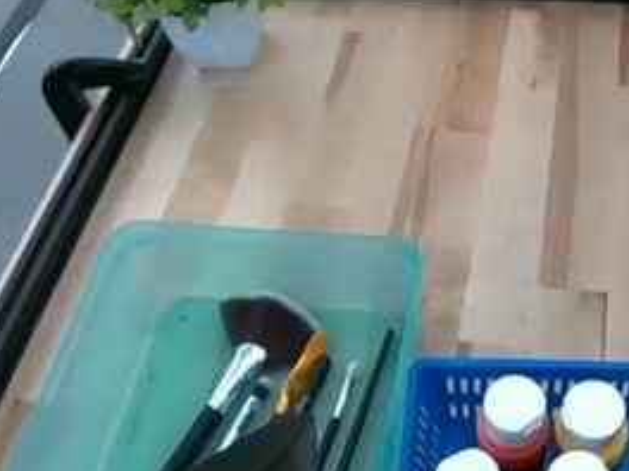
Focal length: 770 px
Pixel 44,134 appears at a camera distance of 203.5 centimeters.
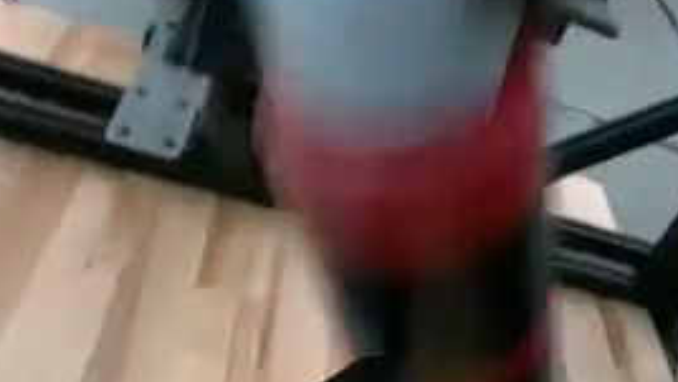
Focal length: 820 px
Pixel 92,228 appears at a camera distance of 55.2 centimeters.
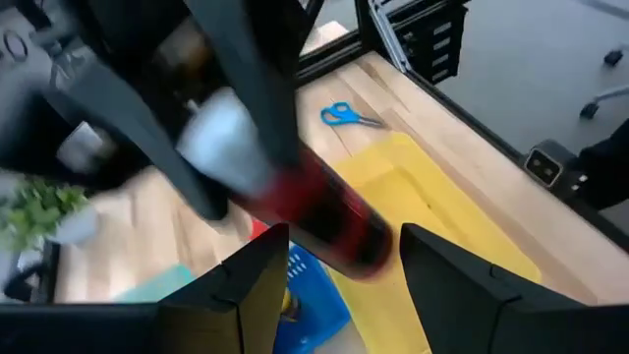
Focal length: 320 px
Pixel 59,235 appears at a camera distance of 53.2 centimeters.
